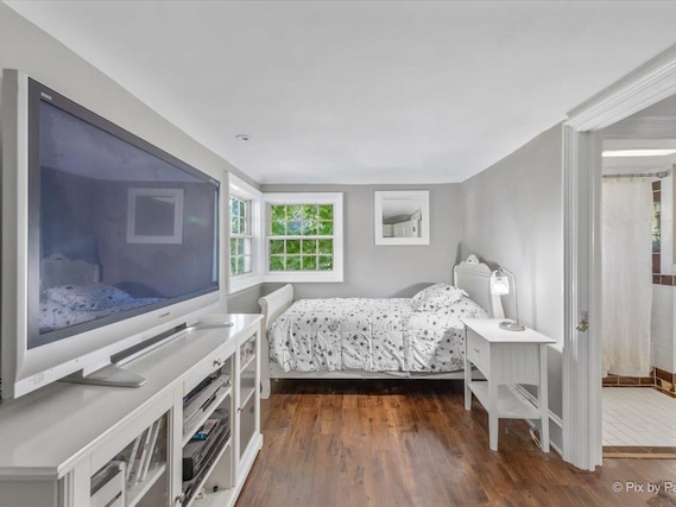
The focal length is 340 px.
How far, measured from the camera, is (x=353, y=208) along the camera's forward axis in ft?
15.0

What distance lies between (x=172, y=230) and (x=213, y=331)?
60cm

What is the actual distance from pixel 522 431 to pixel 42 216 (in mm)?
3044

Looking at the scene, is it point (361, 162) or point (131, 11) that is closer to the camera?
point (131, 11)

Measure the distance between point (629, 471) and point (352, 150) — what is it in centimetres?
292

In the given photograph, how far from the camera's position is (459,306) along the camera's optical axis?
3157mm

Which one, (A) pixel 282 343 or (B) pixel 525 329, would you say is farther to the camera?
(A) pixel 282 343

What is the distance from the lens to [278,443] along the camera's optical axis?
7.68 ft

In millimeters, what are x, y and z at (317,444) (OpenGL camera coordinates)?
(-136, -1315, -2317)

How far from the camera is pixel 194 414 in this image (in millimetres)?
1392

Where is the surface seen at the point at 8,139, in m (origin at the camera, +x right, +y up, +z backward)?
(-0.84, 0.29, -0.87)

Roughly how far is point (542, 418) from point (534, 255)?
1.15 metres

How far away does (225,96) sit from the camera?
6.18 feet

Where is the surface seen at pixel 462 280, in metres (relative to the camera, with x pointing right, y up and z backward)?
(1.51, -0.33, -4.03)

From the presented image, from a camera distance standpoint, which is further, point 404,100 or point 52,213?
point 404,100

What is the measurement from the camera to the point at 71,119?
108cm

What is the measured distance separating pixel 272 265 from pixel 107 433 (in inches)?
150

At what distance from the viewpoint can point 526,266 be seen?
269 cm

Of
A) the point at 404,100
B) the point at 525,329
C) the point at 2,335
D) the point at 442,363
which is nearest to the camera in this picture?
the point at 2,335

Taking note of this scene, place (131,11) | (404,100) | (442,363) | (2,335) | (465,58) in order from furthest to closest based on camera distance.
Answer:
(442,363), (404,100), (465,58), (131,11), (2,335)

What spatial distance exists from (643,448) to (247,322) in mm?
2775

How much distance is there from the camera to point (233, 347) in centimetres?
175

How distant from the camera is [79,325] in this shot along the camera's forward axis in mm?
1098
